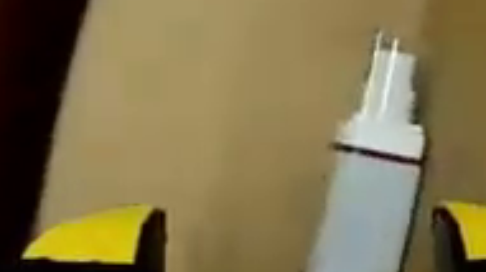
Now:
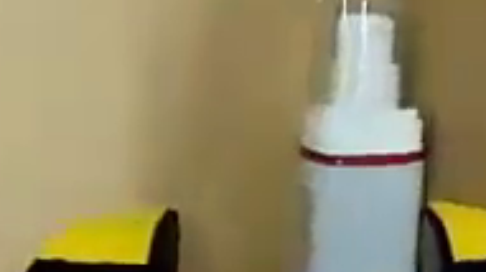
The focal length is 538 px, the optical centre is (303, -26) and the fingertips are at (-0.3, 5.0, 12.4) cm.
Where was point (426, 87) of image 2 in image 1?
[430, 115]
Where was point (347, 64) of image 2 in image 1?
[375, 86]
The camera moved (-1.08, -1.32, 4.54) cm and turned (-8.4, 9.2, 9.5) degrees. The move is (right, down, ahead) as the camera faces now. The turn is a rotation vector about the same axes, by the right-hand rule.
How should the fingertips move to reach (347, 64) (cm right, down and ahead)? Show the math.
Same point in image 1: (375, 86)
Lens distortion: small
Without the rotation = (375, 86) rotated by (8.4, -9.2, -9.5) degrees = (298, -1)
Disparity in y = -1 - 64 = -65 px
Pixels from centre = -1 - (-26) = 25 px
Depth = (focal length * move down - pixels from centre * move ahead) / disparity = (538 * (-1.32) - 25 * 4.54) / (-65) = (-710.16 - 113.5) / (-65) = -823.66 / (-65) = 12.7 cm
Right of the camera = (x - centre x) * depth / focal length = (347 - 303) * 12.7 / 538 = 1.0 cm
Down from the camera = (y - centre y) * depth / focal length = (64 - (-26)) * 12.7 / 538 = 2.1 cm
Offset = (right, down, depth) - fingertips = (1.0, 2.1, 12.7) - (-0.3, 5.0, 12.4) = (1.3, -2.9, 0.3) cm
Between the fingers? no
